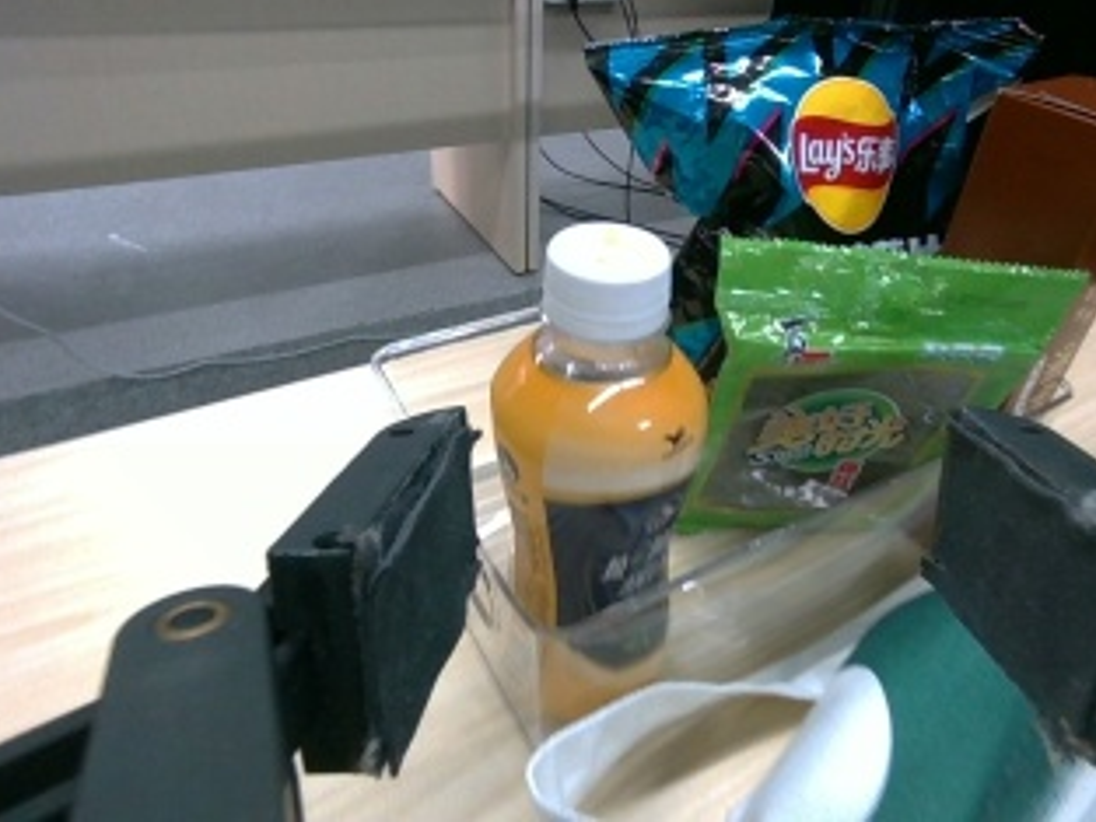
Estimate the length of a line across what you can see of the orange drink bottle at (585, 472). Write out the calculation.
Actual span ≈ 5.2 cm
Opposite edges: (505, 484), (699, 457)
Span in the image = √((699 - 505)² + (484 - 457)²) = 196 px
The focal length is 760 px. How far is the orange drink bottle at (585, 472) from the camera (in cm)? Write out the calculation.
Distance from the camera = focal length · actual span / span in the image = 760 · 5.2 / 196 = 20.2 cm
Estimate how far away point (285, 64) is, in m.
1.299
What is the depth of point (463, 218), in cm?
203.9
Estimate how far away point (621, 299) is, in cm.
17.4
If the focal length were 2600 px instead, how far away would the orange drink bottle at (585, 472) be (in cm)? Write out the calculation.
Distance from the camera = focal length · actual span / span in the image = 2600 · 5.2 / 196 = 69.0 cm
